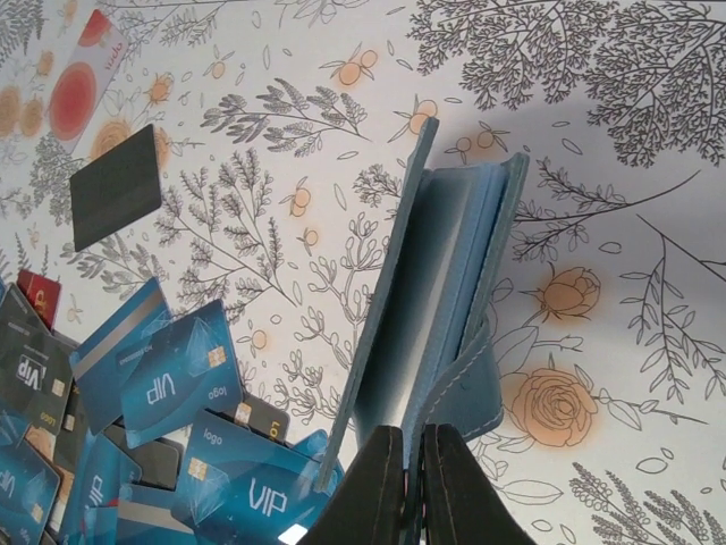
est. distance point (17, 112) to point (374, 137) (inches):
12.6
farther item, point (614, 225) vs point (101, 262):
point (101, 262)
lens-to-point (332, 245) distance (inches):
8.6
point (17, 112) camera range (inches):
15.3
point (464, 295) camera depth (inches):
5.1
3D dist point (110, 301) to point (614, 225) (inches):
10.9
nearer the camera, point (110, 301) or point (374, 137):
point (374, 137)
